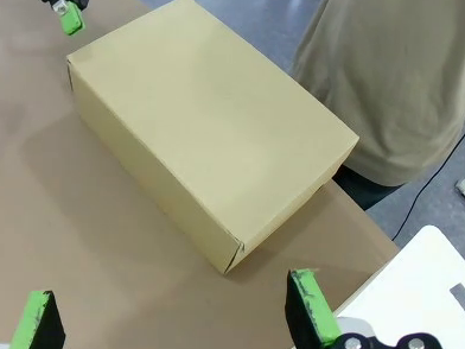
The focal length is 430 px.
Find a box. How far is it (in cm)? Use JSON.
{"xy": [227, 141], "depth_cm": 48.8}
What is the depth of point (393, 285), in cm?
38.9
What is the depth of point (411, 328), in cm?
39.2
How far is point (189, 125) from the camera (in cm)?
49.8
